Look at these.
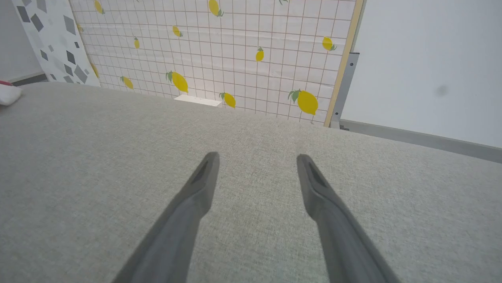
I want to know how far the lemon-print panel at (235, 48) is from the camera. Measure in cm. 75.6
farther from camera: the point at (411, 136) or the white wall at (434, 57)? point at (411, 136)
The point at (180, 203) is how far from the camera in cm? 7.6
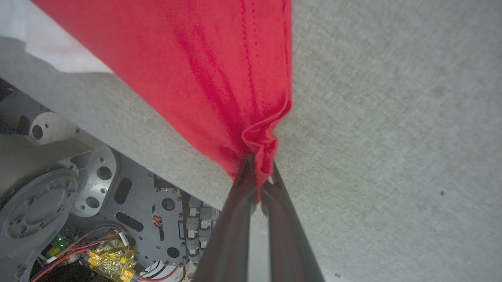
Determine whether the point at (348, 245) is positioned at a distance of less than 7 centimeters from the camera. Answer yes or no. No
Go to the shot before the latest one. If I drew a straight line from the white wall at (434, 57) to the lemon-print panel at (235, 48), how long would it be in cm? 73.8
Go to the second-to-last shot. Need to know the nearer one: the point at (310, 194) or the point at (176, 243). point at (176, 243)
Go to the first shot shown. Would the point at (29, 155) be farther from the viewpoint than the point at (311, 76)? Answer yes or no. No
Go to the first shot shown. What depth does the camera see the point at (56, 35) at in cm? 103.6
